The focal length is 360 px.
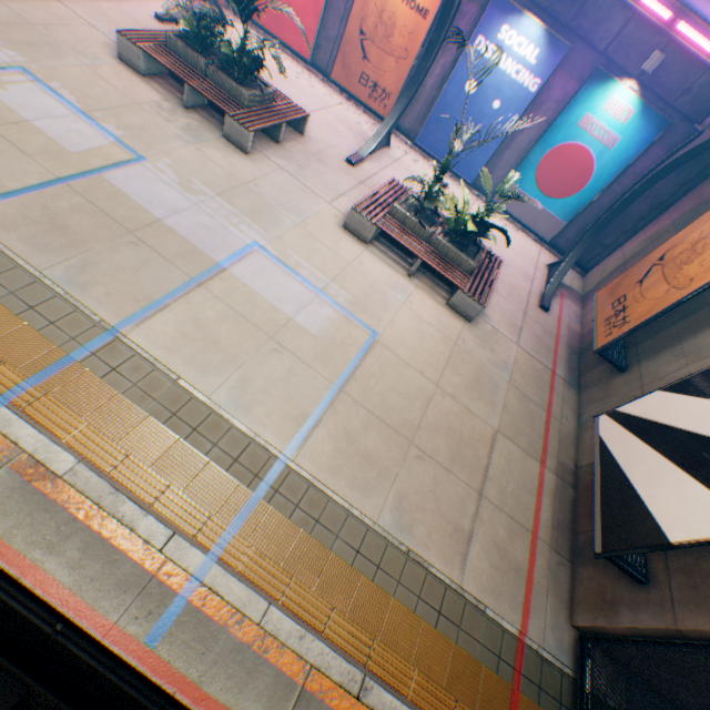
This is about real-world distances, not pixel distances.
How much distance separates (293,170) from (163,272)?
503 centimetres

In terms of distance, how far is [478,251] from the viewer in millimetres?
8531

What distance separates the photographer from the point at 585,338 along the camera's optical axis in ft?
34.3

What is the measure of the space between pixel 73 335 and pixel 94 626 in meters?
3.47

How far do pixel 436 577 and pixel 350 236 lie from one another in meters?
7.17

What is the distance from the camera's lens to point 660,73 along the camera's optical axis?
9.58m

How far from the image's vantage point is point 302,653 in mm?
3988

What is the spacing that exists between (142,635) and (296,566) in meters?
1.66

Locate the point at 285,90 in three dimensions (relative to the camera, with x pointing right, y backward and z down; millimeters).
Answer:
(-2278, -11664, -8693)

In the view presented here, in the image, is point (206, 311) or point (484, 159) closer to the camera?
point (206, 311)

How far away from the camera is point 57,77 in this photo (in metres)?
7.47

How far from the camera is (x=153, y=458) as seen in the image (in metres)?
4.42

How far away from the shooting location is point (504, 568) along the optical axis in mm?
5547

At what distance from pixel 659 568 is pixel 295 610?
4976 mm

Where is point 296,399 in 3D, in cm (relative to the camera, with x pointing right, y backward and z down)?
(-93, -566, 72)

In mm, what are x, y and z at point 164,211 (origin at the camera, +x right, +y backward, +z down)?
(-3576, -6672, -2700)

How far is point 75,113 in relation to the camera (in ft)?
23.3

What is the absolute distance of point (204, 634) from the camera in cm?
376

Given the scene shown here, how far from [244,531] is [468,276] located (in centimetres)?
729

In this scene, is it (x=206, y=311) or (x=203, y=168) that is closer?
(x=206, y=311)

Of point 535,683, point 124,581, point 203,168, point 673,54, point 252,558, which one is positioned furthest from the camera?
point 673,54

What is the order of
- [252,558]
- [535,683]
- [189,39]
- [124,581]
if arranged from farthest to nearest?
[189,39] > [535,683] > [252,558] > [124,581]

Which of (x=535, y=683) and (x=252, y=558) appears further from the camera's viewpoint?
(x=535, y=683)
